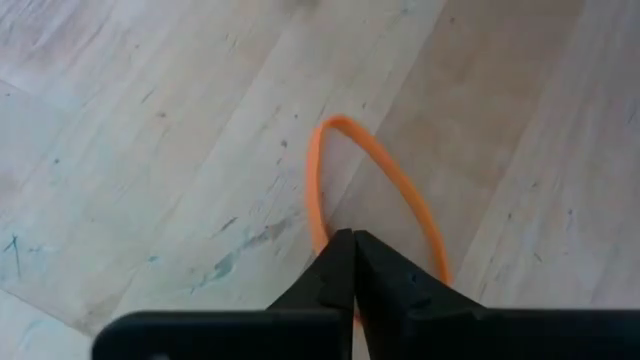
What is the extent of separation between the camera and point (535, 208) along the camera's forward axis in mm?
93

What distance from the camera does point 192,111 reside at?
92 mm

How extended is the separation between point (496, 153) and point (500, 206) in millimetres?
15

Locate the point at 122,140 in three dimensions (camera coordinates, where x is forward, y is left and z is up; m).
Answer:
(0.092, 0.057, 0.012)

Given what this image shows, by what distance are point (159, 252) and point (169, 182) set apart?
0.020 metres

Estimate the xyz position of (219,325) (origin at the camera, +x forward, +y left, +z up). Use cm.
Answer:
(3.4, 1.1, -1.5)

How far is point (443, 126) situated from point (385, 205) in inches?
1.11

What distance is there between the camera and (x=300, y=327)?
3.4 cm

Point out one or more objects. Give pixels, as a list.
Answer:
- thin orange rubber band [375,190]

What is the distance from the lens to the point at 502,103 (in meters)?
0.093

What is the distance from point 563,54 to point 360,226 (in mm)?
78

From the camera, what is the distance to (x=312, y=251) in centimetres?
9.1

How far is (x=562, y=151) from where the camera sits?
0.306 feet

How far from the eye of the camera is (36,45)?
9.2 cm

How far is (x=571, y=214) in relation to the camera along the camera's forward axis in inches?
3.65
